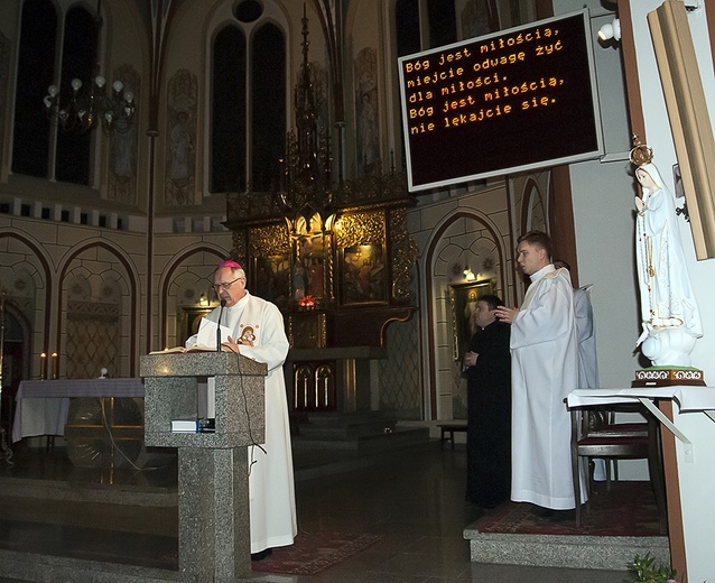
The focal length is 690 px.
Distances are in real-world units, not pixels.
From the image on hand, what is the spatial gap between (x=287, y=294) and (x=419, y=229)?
2.84m

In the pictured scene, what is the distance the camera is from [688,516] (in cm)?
330

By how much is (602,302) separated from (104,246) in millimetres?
10859

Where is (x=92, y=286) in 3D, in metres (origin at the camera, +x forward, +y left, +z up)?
(13.99, 5.35, 0.10)

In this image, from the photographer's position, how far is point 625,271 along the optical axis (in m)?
6.22

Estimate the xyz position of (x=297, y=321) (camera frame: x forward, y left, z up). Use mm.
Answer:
(13242, 1146, -568)

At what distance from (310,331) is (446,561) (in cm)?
913

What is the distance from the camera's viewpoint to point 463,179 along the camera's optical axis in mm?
5199

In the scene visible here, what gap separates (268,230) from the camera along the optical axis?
45.8 ft

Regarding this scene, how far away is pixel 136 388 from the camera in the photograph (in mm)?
7574

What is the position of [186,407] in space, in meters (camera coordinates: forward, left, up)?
(4.05, 1.00, -0.68)

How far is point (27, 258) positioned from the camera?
42.7ft

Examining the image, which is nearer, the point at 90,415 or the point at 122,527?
the point at 122,527

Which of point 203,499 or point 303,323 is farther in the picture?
point 303,323

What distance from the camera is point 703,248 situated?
334 cm

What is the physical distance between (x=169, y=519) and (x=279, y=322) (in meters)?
2.35

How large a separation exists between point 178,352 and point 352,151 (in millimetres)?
11124

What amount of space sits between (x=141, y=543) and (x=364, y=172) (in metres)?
9.38

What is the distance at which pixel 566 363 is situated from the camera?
14.8 ft

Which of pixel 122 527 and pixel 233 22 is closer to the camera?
pixel 122 527

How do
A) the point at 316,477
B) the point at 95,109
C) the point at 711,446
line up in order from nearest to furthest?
the point at 711,446 → the point at 316,477 → the point at 95,109

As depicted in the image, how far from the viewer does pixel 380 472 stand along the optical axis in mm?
8852

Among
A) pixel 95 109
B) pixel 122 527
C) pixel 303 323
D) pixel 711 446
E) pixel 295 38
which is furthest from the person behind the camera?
pixel 295 38
